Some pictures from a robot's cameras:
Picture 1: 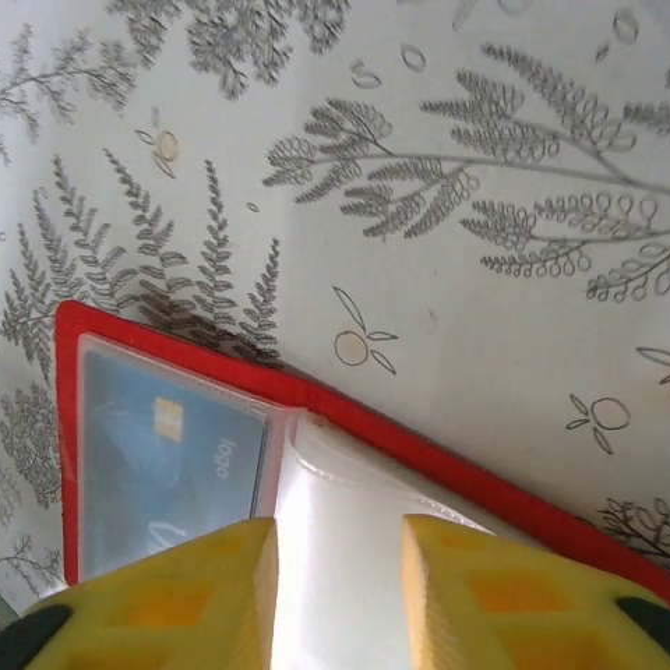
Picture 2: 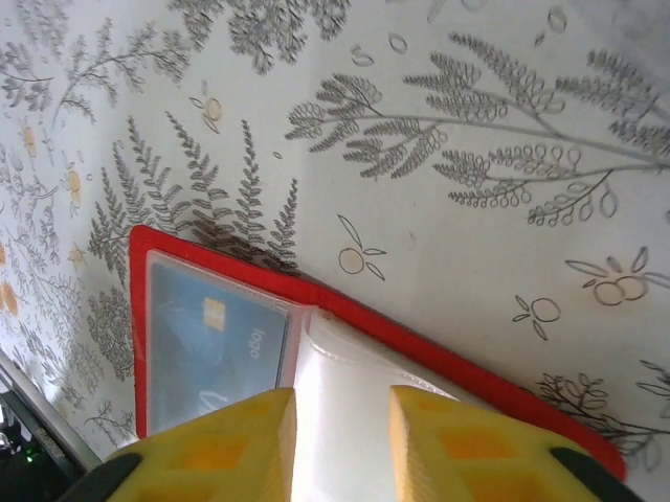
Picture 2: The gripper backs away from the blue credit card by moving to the right.
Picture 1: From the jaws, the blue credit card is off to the left as seen in the photo.
